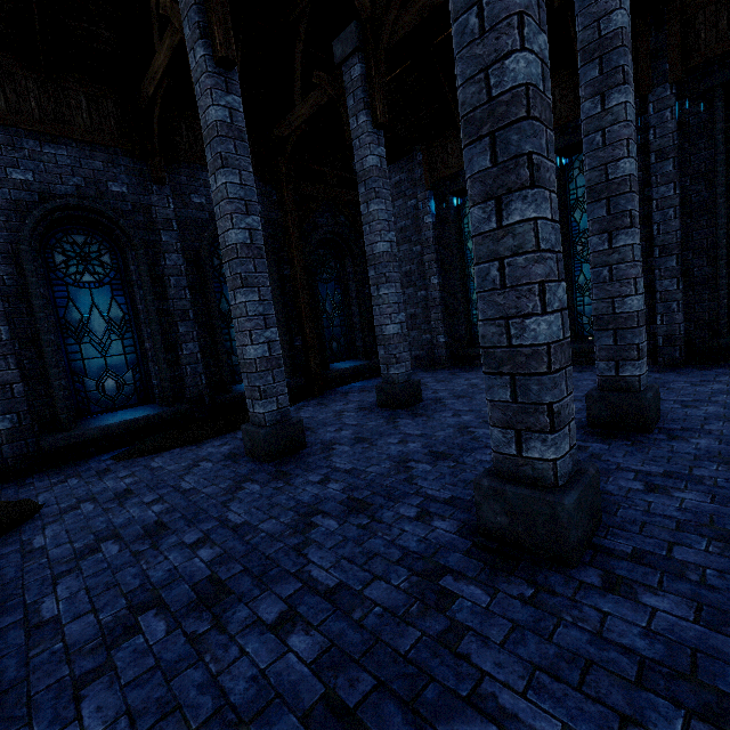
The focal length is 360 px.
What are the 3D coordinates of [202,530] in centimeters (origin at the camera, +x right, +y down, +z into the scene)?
(-163, 166, 365)

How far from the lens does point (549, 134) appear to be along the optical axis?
2471mm

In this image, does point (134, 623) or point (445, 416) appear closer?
point (134, 623)

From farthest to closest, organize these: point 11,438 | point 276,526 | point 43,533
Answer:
1. point 11,438
2. point 43,533
3. point 276,526

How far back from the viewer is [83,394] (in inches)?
283

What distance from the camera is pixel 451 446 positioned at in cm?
504

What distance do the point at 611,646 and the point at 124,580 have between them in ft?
11.4

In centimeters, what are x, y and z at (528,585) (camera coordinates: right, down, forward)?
(107, 145, 239)

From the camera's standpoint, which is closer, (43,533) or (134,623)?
(134,623)

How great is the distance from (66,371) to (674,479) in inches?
370

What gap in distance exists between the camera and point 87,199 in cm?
693

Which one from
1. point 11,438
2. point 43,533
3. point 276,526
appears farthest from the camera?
point 11,438

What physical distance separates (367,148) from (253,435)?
18.7ft

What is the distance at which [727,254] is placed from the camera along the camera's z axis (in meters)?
7.50

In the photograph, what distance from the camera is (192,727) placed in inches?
70.2

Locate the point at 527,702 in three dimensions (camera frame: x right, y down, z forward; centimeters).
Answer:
(76, 157, 170)

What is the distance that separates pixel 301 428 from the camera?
5.69 m

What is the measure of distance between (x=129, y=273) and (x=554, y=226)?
8.13 metres

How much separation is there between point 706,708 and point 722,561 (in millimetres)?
1185

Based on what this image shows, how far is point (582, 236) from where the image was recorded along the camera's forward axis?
927cm

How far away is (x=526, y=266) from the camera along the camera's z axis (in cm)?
242

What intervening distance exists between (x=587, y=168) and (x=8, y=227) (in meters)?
9.00
